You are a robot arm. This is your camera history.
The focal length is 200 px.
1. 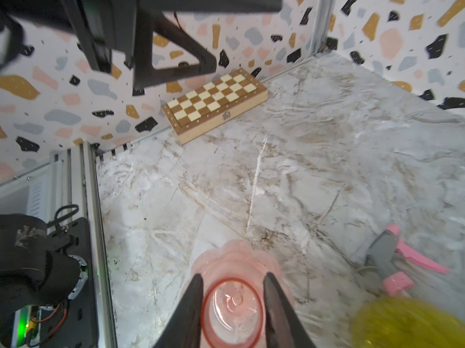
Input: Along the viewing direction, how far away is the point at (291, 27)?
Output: 55.5 centimeters
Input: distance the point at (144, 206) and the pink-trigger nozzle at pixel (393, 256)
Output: 40.0 centimeters
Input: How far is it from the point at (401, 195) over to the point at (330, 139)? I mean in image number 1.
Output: 15.0 centimeters
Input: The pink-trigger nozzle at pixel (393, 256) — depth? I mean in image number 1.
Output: 26.1 centimeters
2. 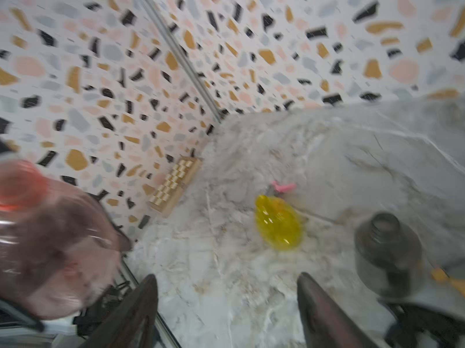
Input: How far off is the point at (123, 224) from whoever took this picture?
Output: 75.5 centimeters
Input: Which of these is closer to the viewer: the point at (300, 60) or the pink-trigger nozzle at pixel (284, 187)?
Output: the pink-trigger nozzle at pixel (284, 187)
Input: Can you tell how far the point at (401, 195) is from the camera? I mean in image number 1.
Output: 32.0 centimeters
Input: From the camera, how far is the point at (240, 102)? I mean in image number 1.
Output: 45.9 centimeters
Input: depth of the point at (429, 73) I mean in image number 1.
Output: 42.3 centimeters
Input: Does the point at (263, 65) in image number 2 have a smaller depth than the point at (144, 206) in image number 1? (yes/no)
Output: no
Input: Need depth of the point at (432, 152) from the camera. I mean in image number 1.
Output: 35.5 centimeters
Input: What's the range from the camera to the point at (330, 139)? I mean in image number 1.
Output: 40.1 centimeters
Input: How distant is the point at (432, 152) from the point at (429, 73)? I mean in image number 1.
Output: 19.2 centimeters
